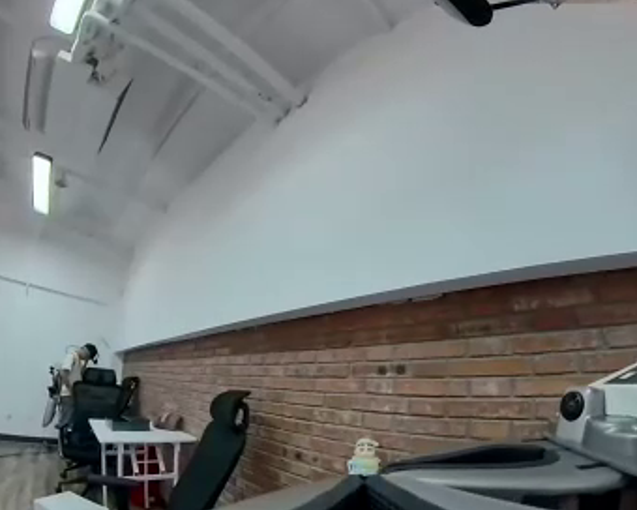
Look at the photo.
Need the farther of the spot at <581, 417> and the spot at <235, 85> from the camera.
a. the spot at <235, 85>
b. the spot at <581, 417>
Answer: a
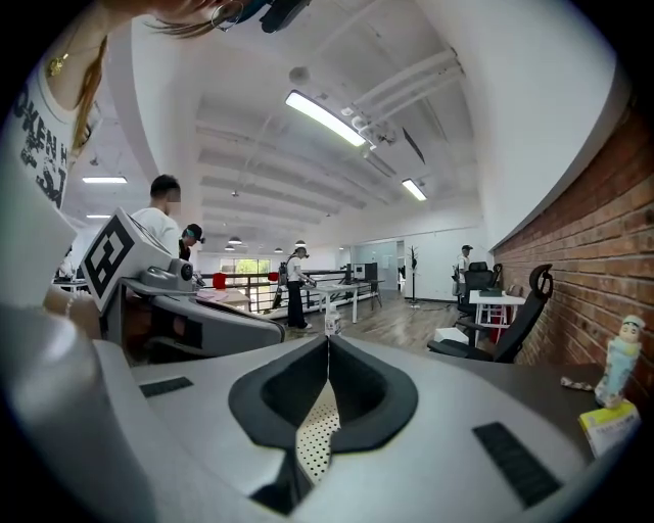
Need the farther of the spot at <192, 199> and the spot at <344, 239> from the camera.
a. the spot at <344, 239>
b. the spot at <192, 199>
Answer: a
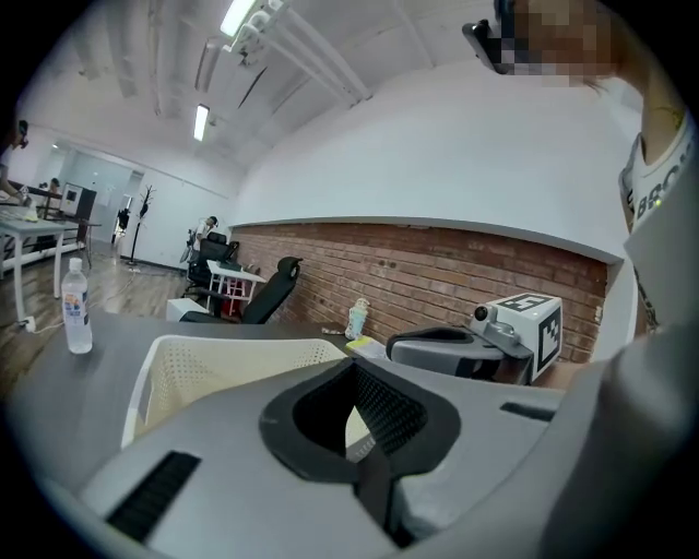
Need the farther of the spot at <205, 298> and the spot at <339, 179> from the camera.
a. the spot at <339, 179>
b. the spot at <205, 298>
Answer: b
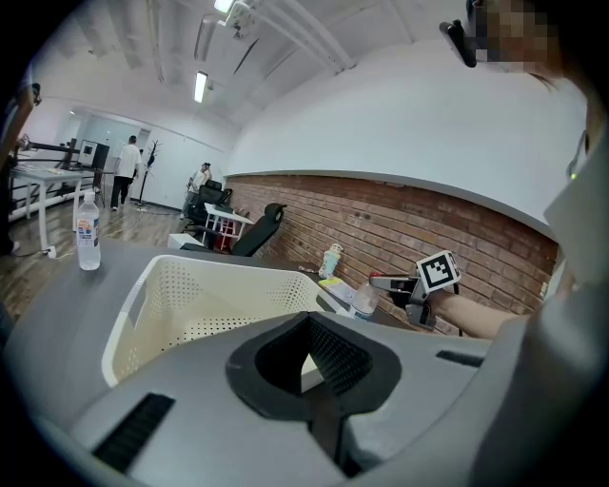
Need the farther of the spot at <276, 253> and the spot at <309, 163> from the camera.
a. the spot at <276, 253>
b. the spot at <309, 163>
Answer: a
